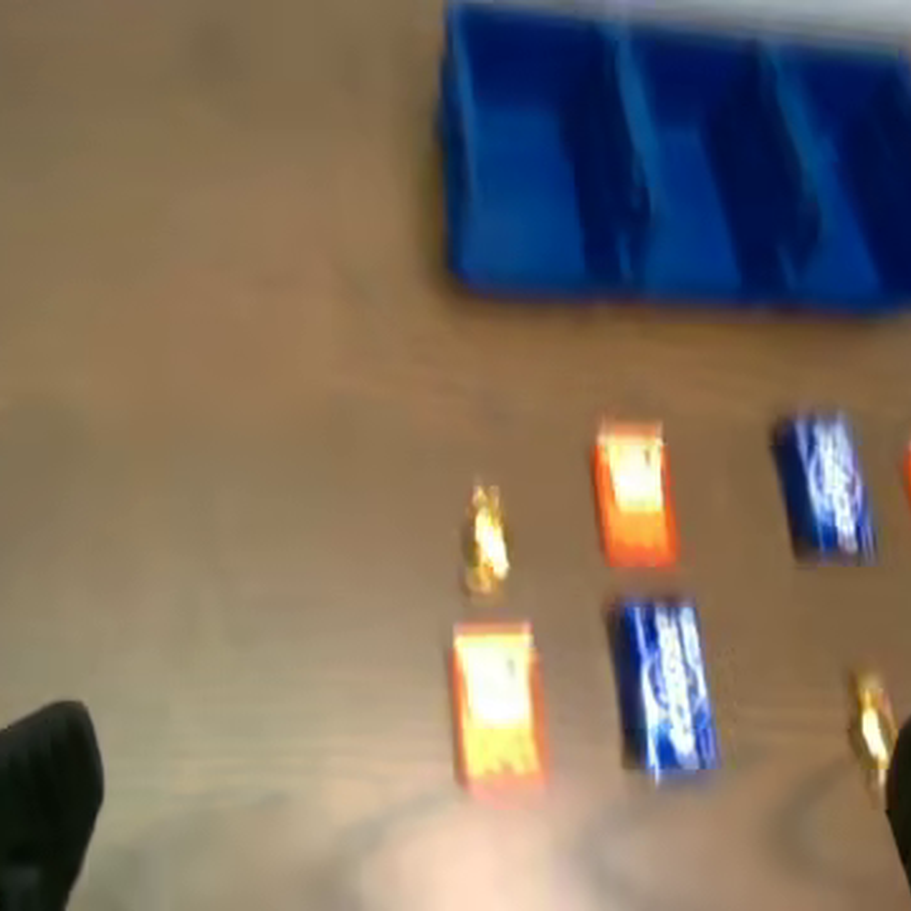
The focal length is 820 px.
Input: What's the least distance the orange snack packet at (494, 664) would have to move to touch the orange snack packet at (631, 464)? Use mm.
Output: 59
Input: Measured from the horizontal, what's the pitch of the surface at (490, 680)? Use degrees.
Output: 0
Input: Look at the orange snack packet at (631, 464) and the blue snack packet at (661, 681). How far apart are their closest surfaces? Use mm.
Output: 26
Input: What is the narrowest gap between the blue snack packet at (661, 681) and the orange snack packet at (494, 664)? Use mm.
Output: 37
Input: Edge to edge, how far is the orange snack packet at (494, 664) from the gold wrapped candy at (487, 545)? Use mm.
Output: 15
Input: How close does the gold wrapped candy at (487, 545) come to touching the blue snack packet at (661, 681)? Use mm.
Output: 54
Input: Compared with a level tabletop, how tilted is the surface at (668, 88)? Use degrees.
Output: 87
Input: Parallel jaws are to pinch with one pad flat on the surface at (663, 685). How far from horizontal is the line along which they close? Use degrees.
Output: 82
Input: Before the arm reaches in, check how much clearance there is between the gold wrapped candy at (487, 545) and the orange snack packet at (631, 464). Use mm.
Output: 53
